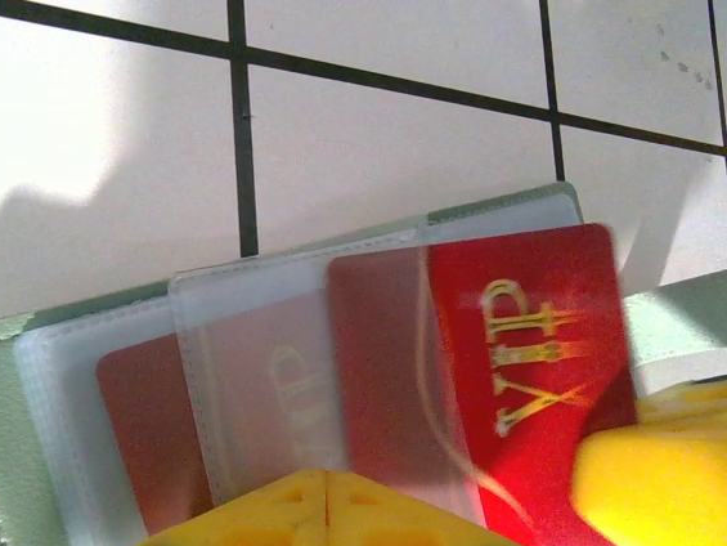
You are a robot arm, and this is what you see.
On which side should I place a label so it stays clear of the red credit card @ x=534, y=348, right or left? left
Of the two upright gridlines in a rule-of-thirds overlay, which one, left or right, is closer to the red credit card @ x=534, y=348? right
